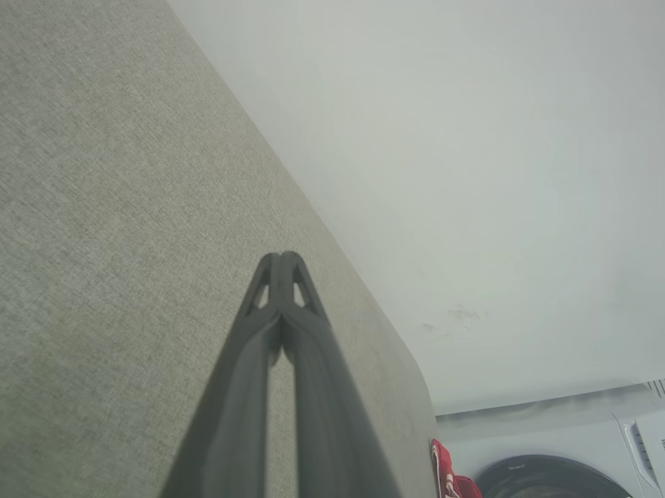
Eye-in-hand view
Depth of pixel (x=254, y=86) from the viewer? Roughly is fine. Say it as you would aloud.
fifty-six centimetres
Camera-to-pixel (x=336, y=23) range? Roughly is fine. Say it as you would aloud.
fifty centimetres
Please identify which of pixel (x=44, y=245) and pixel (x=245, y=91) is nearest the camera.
pixel (x=44, y=245)
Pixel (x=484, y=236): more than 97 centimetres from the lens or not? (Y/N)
N
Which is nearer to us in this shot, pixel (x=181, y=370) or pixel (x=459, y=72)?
pixel (x=181, y=370)
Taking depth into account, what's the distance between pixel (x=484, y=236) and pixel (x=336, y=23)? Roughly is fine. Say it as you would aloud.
fifty-one centimetres
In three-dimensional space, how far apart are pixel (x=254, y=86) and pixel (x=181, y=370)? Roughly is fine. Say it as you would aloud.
fifty-one centimetres
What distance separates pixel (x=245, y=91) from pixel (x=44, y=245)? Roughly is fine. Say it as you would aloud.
fifty-one centimetres
